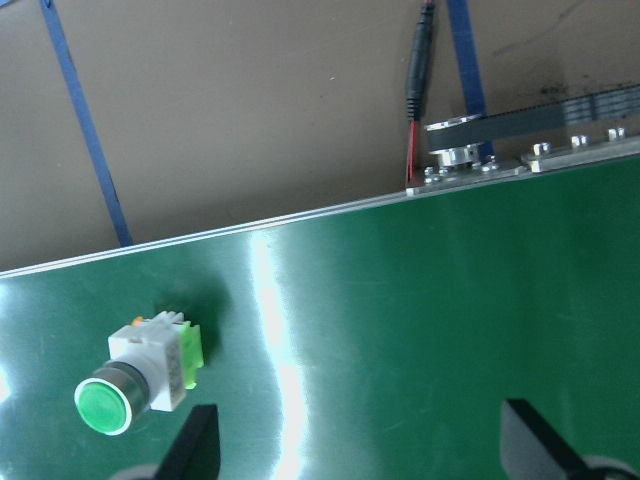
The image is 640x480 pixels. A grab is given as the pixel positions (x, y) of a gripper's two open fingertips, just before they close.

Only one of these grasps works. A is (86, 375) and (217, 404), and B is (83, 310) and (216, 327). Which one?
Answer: A

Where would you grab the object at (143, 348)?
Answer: [[96, 356], [201, 372]]

